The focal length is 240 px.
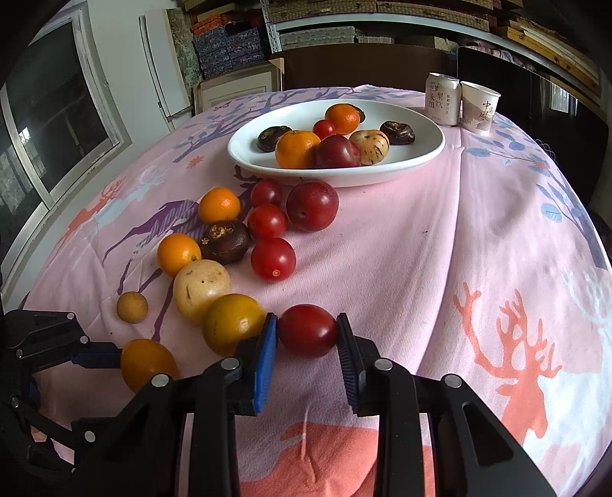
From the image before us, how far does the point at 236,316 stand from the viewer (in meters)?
0.113

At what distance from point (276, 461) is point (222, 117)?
0.619 meters

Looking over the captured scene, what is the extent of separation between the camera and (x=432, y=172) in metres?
0.210

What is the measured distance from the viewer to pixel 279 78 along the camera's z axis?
936 millimetres

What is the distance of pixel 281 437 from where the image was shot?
0.091 m

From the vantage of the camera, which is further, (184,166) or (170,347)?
(184,166)

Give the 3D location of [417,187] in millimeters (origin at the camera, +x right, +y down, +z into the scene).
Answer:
(103, -69, 198)

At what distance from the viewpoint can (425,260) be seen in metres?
0.146

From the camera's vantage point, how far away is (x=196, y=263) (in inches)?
5.48

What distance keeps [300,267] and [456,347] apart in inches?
4.44

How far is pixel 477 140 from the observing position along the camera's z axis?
0.820 ft

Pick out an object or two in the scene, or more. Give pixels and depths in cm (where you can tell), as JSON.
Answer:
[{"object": "plate", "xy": [421, 153]}, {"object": "red plum", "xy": [308, 331], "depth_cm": 10.6}]

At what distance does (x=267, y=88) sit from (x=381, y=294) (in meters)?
1.291

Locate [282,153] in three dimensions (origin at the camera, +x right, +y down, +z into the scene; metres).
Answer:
(-0.024, -0.100, 0.201)

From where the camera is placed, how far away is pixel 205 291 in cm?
13.0

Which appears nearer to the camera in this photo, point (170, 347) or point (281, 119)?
point (170, 347)

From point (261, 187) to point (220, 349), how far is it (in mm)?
134

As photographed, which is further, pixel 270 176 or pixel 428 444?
pixel 270 176
